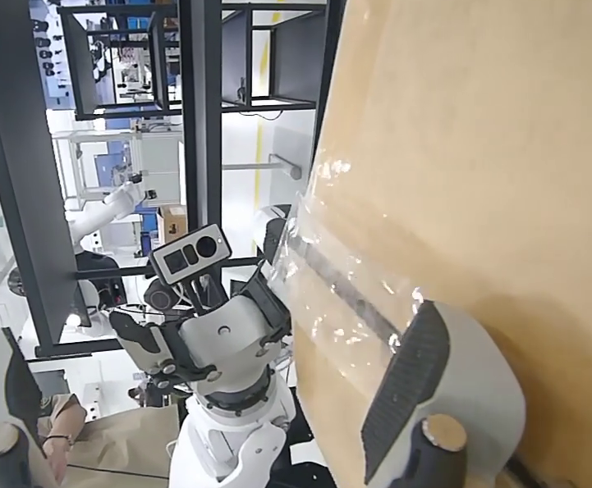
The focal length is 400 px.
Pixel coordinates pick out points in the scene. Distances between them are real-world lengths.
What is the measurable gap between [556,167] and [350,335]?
9.7 cm

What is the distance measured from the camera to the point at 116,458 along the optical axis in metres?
0.722

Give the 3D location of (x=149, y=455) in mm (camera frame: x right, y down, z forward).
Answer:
(-286, 420, 733)

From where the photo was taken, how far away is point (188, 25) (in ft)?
2.455

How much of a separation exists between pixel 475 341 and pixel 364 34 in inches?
4.79

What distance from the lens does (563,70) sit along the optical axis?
0.096 metres

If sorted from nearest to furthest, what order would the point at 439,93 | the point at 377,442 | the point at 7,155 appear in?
the point at 377,442
the point at 439,93
the point at 7,155

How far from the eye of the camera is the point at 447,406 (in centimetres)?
7.6

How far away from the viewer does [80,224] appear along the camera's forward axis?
128.3 cm

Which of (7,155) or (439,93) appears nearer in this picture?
(439,93)

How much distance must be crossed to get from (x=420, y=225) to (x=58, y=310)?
2.568ft

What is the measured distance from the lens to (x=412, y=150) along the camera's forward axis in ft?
0.439

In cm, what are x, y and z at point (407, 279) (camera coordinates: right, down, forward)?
(3.7, 1.1, 13.8)

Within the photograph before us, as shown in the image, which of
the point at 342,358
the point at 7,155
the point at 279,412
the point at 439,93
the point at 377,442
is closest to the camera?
the point at 377,442

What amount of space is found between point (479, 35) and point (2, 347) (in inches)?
5.90

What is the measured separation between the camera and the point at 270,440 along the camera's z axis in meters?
0.359

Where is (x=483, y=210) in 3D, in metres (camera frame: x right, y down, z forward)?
(0.051, -0.009, 0.116)

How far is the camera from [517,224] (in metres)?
0.110

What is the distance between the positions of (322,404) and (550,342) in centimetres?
14.6

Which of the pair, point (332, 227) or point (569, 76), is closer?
point (569, 76)

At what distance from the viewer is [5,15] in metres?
0.578

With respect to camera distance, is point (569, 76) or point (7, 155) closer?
point (569, 76)
